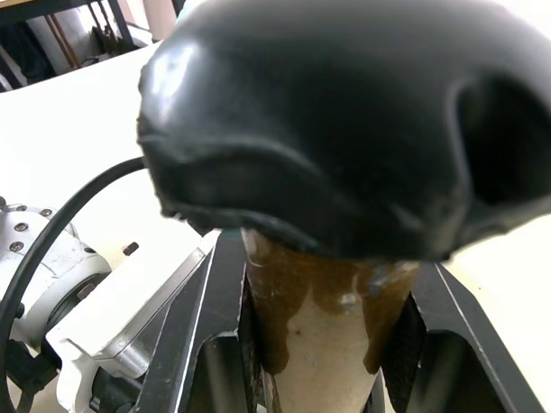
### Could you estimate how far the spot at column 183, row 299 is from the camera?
About 6.2 cm.

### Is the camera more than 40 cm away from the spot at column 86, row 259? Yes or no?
no

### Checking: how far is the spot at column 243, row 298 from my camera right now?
Looks like 6.2 cm.

